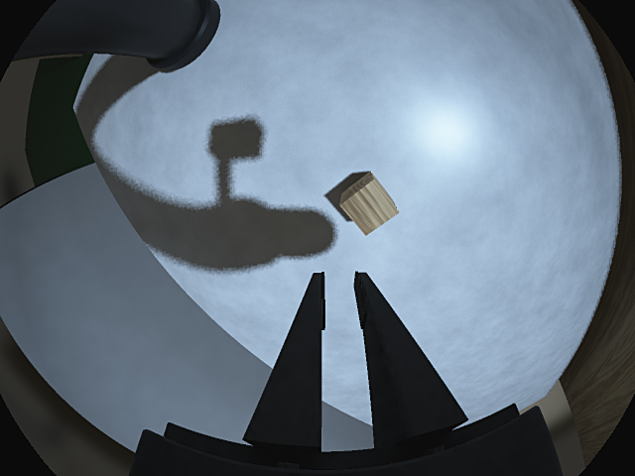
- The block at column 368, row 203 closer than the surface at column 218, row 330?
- Yes
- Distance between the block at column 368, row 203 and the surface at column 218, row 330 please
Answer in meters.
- 0.553 meters
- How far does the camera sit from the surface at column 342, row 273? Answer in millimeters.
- 224 millimeters
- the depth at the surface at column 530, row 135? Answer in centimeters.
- 12.2 centimeters
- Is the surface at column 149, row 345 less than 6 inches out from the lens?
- No
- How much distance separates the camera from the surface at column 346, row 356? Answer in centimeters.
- 29.6 centimeters
